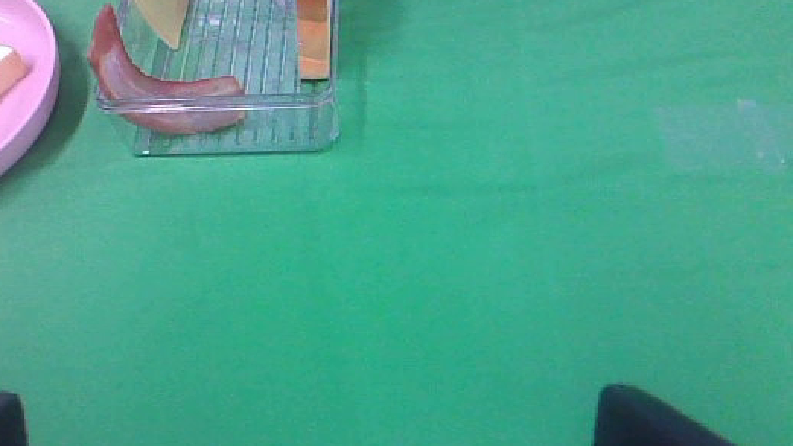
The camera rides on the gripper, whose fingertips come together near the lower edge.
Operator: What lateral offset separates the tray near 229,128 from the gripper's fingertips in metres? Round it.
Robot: That's 0.04 m left.
